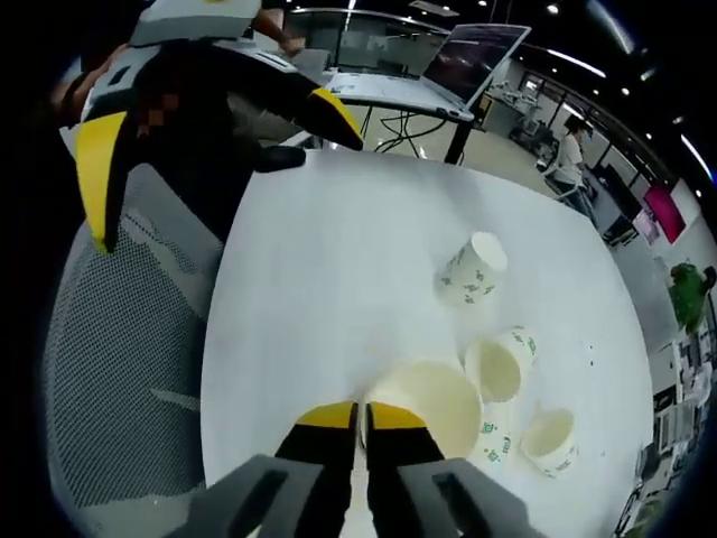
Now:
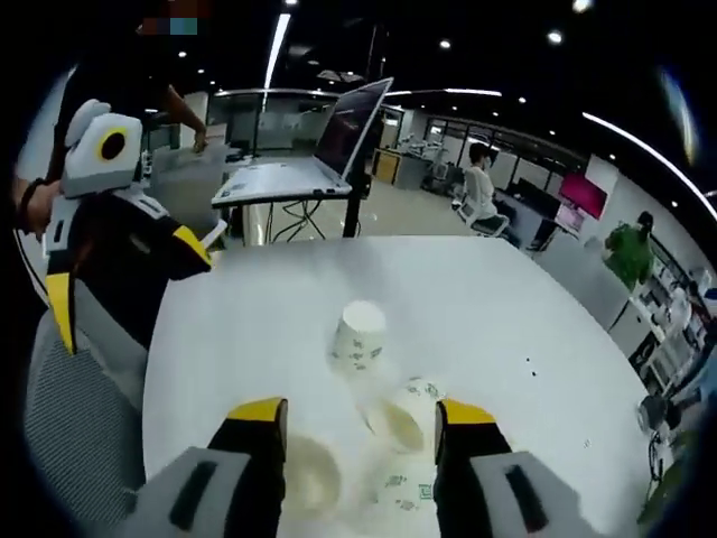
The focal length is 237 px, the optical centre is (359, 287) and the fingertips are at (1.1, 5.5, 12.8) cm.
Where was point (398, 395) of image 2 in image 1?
[505, 338]
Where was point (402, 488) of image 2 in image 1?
[491, 437]
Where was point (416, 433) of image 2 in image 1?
[510, 382]
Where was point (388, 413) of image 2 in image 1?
[483, 355]
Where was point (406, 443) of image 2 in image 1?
[494, 391]
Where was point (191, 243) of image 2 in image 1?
[336, 107]
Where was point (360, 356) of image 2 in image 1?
[474, 289]
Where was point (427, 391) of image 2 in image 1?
[528, 344]
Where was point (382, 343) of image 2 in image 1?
[496, 283]
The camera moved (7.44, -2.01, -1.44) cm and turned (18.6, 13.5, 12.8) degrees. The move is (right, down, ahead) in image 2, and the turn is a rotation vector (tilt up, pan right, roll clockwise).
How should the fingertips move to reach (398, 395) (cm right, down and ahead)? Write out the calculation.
Same point in image 1: (505, 338)
Lens distortion: too large to triangulate
Estimated depth: about 21.8 cm
Right of the camera: about 3.9 cm
Down from the camera: about 10.8 cm
Offset = (right, down, depth) - fingertips = (3.9, 10.8, 21.8) - (1.1, 5.5, 12.8) = (2.8, 5.3, 9.0) cm
If I closed now, would that point be between the fingertips? no
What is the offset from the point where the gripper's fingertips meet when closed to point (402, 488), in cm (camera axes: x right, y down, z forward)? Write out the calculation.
Same point in image 1: (491, 437)
Lens distortion: too large to triangulate
Estimated depth: about 14.0 cm
Right of the camera: about 3.6 cm
Down from the camera: about 16.5 cm
Offset = (right, down, depth) - fingertips = (3.6, 16.5, 14.0) - (1.1, 5.5, 12.8) = (2.5, 11.0, 1.2) cm
If I closed now, would that point be between the fingertips? no
